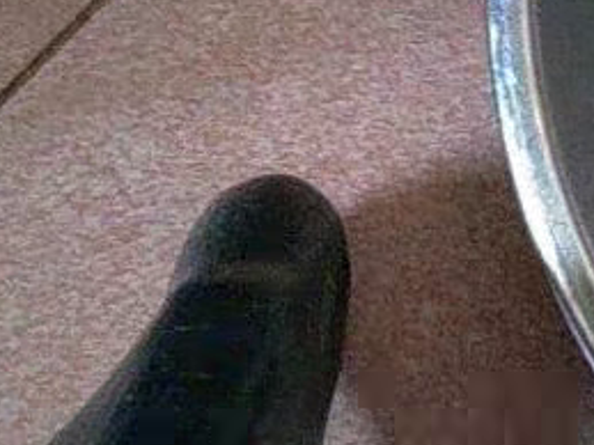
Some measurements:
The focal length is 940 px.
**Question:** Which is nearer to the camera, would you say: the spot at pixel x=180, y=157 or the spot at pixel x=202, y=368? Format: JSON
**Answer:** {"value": "spot at pixel x=202, y=368"}

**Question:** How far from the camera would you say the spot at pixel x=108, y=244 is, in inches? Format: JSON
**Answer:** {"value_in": 5}

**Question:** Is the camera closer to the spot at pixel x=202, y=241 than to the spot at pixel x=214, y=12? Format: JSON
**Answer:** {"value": true}

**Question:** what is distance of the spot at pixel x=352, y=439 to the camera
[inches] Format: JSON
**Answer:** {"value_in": 4}

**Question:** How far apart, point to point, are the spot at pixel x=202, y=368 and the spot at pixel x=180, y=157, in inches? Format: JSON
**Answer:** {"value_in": 2}

